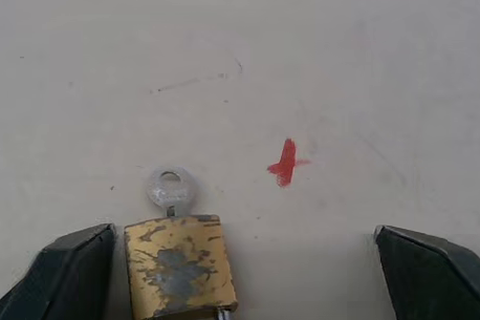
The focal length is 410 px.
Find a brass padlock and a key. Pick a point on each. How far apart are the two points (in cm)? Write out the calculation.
Brass padlock: pixel (180, 279), depth ≈ 9.0 cm
Key: pixel (168, 188), depth ≈ 10.8 cm
Difference in the image plane ≈ 2.2 cm
Depth difference = 10.8 - 9.0 = 1.8 cm
Straight-line distance = √(difference in the image plane² + depth difference²) = √(2.2² + 1.8²) = 2.8 cm
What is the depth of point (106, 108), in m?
0.119
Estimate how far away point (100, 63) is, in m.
0.125
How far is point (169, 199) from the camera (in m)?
0.107
